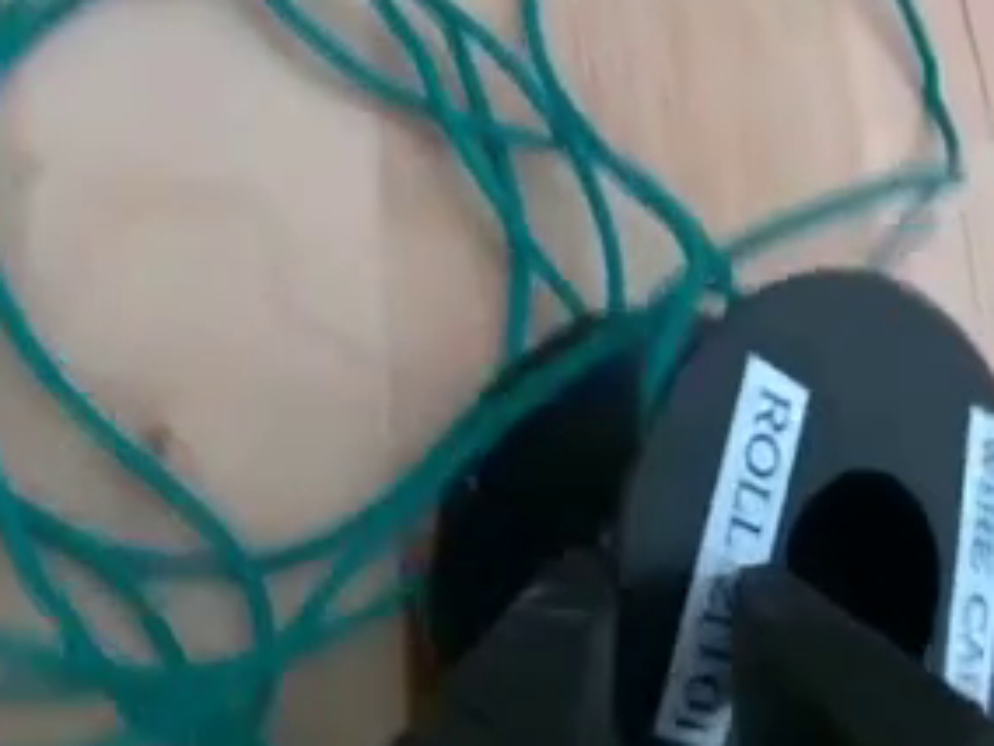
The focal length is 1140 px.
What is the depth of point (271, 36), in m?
0.153
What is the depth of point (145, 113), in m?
0.142
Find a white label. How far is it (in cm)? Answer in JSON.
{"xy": [768, 404], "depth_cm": 11.7}
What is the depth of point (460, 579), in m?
0.134
